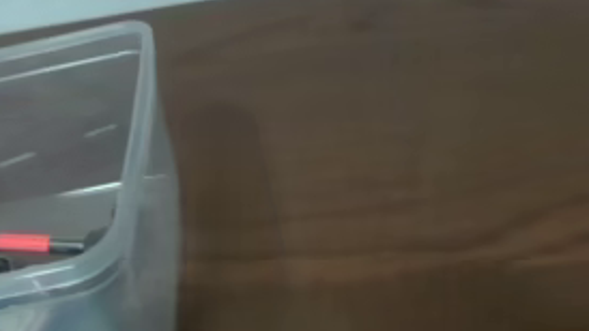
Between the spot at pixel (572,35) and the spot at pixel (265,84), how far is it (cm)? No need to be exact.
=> 21 centimetres
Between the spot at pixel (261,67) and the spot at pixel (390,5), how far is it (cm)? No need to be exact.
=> 12 centimetres
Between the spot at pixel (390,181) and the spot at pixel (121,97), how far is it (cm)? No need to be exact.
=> 15 centimetres
